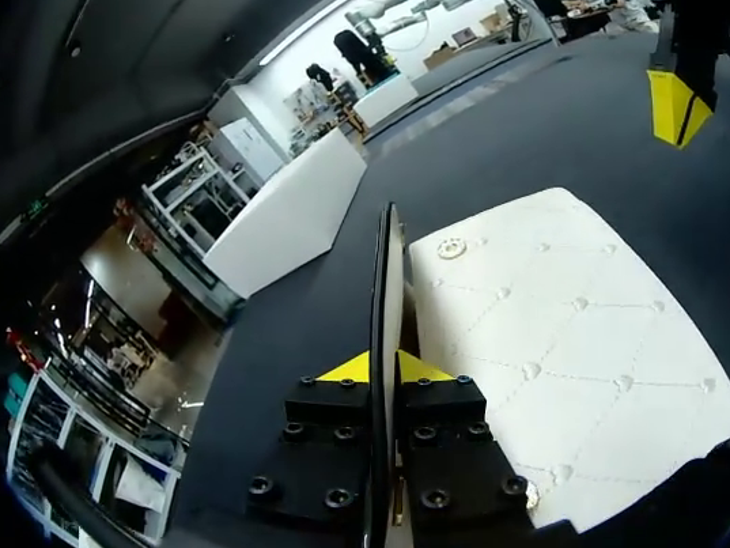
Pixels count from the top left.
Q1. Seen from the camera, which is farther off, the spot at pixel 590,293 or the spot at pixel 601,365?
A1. the spot at pixel 590,293

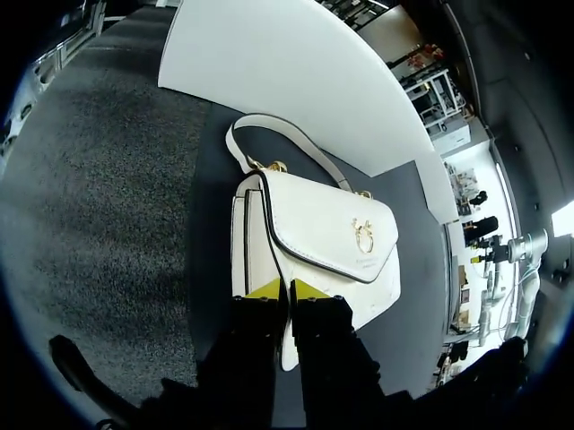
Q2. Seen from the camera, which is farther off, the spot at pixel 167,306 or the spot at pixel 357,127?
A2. the spot at pixel 357,127

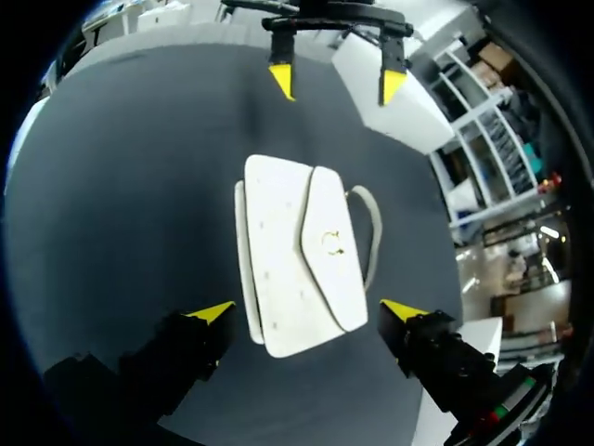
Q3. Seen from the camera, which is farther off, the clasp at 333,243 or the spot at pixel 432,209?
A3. the spot at pixel 432,209

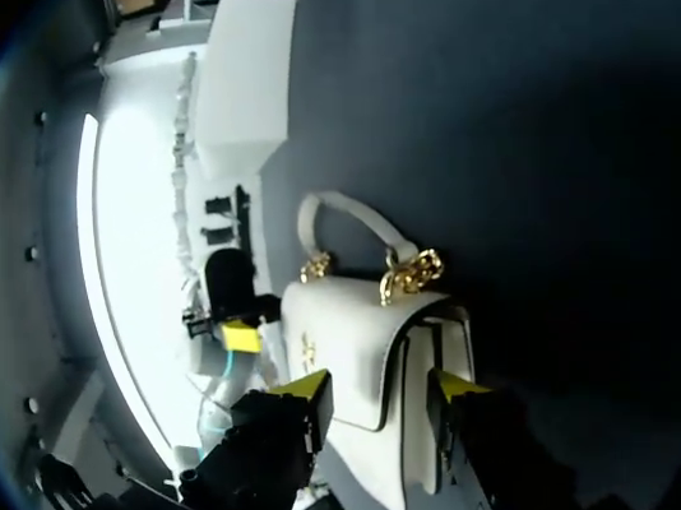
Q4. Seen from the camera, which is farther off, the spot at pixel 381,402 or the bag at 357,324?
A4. the bag at 357,324

